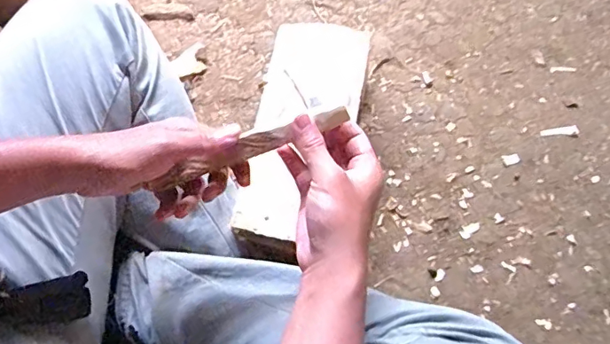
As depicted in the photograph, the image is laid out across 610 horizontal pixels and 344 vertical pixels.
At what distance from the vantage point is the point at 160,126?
1.345ft

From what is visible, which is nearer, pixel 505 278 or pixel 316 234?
pixel 316 234

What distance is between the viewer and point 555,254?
26.05 inches

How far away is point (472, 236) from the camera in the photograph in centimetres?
67.1

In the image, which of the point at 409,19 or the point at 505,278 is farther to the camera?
the point at 409,19

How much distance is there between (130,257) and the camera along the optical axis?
55.9 cm

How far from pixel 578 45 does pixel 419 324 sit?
0.556 m

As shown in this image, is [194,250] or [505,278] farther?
[505,278]

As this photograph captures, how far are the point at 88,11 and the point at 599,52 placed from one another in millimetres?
698

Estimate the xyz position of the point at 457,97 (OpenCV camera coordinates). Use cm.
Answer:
(22.1, -10.8, 73.1)

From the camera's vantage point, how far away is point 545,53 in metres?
0.754

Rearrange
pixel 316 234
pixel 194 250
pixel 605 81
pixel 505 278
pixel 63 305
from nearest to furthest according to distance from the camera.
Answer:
pixel 316 234, pixel 63 305, pixel 194 250, pixel 505 278, pixel 605 81

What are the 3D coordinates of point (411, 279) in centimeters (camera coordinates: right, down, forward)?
(13.9, 14.0, 65.7)

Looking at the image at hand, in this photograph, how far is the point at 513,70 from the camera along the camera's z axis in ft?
2.447

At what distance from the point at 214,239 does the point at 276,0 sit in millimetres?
425

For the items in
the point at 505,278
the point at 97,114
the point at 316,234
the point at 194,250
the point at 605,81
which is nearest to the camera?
the point at 316,234

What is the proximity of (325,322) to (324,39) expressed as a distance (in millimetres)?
368

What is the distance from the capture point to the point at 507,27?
76.7 cm

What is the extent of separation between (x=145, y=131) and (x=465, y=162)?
1.504ft

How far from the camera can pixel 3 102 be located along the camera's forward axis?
0.460 m

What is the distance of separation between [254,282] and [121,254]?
0.525 feet

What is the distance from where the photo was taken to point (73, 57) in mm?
481

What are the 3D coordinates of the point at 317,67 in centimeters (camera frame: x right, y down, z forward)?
(1.6, -12.7, 61.5)
